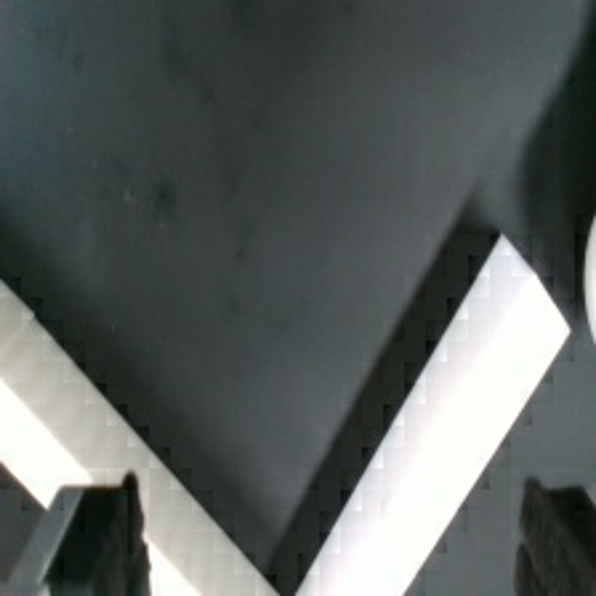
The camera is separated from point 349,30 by 16.9 cm.
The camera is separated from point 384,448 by 19.9 cm.
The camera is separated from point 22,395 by 17.1 cm.
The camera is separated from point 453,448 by 17.1 cm.
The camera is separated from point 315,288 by 19.1 cm.
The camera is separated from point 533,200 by 18.2 cm.
